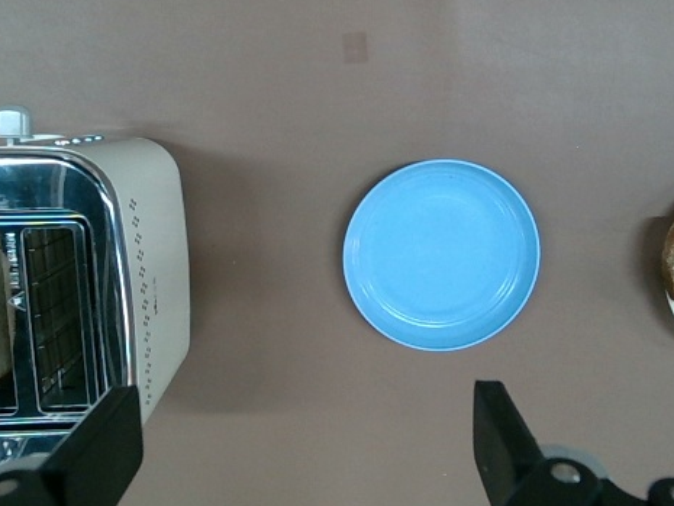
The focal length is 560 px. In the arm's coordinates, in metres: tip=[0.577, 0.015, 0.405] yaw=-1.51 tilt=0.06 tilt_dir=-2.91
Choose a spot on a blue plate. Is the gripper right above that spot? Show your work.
Blue plate: at (439, 251)
Going straight down, the gripper lands at: (332, 181)
Offset right in the picture ≈ 0.110 m
Offset up in the picture ≈ -0.075 m
Picture right, in the arm's axes = (cos(yaw), sin(yaw)) = (cos(-1.51), sin(-1.51)) = (0.061, -0.998)
Picture up, in the arm's axes = (-sin(yaw), cos(yaw)) = (0.998, 0.061)
Move = offset right × picture right + offset up × picture up = 0.110 × (0.061, -0.998) + (-0.075) × (0.998, 0.061) = (-0.068, -0.114) m
Goal = tip + move = (0.577, 0.015) + (-0.068, -0.114) = (0.509, -0.099) m
Distance to move = √((-0.068)² + (-0.114)²) = 0.133 m
Lined up (within 0.02 m)? 0.133 ≥ 0.02, so no
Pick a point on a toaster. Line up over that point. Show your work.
Toaster: at (83, 212)
Going straight down, the gripper lands at: (332, 181)
Offset right in the picture ≈ -0.169 m
Offset up in the picture ≈ 0.010 m, ignoring height (the point only appears below the landing spot because of the viewpoint)
Picture right, in the arm's axes = (cos(yaw), sin(yaw)) = (cos(-1.51), sin(-1.51)) = (0.061, -0.998)
Picture up, in the arm's axes = (-sin(yaw), cos(yaw)) = (0.998, 0.061)
Move = offset right × picture right + offset up × picture up = -0.169 × (0.061, -0.998) + 0.010 × (0.998, 0.061) = (0.000, 0.169) m
Goal = tip + move = (0.577, 0.015) + (0.000, 0.169) = (0.577, 0.184) m
Distance to move = √(0.000² + 0.169²) = 0.169 m
Lined up before moving (within 0.02 m)? 0.169 ≥ 0.02, so no
